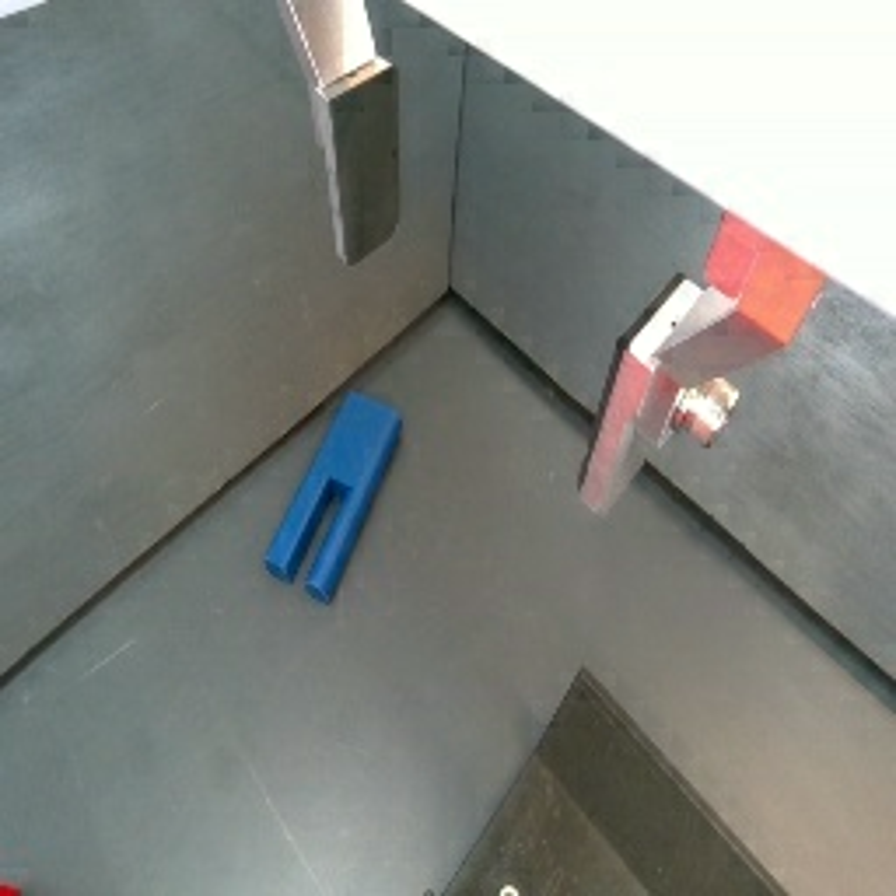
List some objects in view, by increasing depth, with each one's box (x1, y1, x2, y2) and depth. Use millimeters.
1. red object: [707, 214, 826, 350]; 85 mm
2. blue plastic block: [266, 392, 402, 602]; 327 mm

